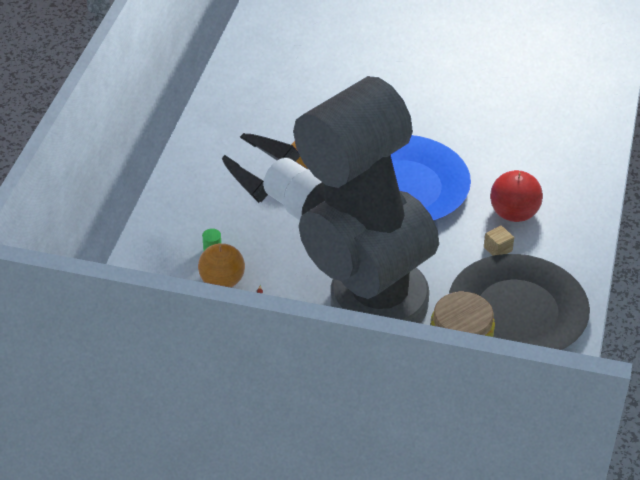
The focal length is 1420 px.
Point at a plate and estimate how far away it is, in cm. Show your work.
Position in the image: (528, 299)
Opposite edges: (452, 285), (589, 311)
Apparent size = √((589 - 452)² + (311 - 285)²) = 139 px
True size ≈ 20.0 cm
Distance from the camera = focal length × true size / apparent size = 1420 × 20.0 / 139 = 204.3 cm
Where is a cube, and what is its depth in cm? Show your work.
Position in the image: (498, 241)
Opposite edges: (485, 248), (511, 235)
Apparent size = √((511 - 485)² + (248 - 235)²) = 29 px
True size ≈ 4.4 cm
Distance from the camera = focal length × true size / apparent size = 1420 × 4.4 / 29 = 215.4 cm
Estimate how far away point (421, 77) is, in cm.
245.4
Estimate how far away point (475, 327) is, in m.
1.877
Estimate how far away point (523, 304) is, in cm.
206.8
